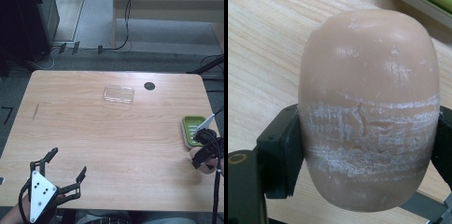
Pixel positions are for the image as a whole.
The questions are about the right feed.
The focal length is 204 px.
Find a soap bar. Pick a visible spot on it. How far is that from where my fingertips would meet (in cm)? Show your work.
Where the fingertips would meet: pixel (369, 123), depth: about 11.2 cm
Soap bar: pixel (368, 112), depth: about 6.9 cm
Ahead = object depth - fingertip depth = 6.9 - 11.2 = -4.3 cm
Right of the fingertips: about -0.4 cm
Down from the fingertips: about -0.6 cm
Total distance = sqrt(ahead^2 + right^2 + down^2) = sqrt((-4.3)^2 + (-0.4)^2 + (-0.6)^2) = 4.4 cm
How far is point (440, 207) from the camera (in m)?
0.183
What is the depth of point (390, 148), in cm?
7.4
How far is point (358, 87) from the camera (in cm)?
6.7
